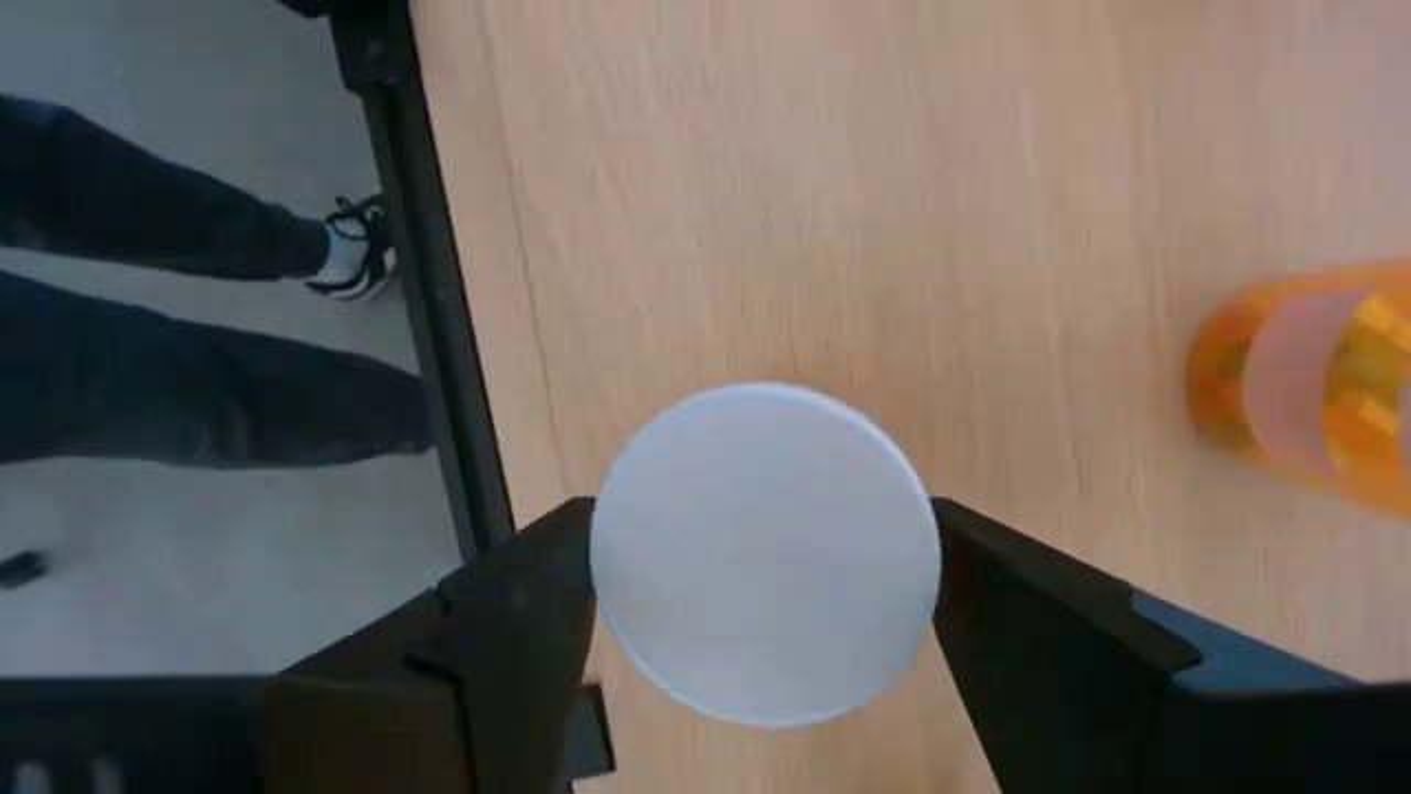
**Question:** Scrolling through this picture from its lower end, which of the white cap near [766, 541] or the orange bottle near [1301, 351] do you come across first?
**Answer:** the white cap

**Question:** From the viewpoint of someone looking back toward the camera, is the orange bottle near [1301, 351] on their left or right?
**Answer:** left

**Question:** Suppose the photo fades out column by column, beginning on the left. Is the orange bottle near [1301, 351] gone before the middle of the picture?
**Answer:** no

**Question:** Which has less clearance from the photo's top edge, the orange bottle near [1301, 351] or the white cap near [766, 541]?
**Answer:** the orange bottle

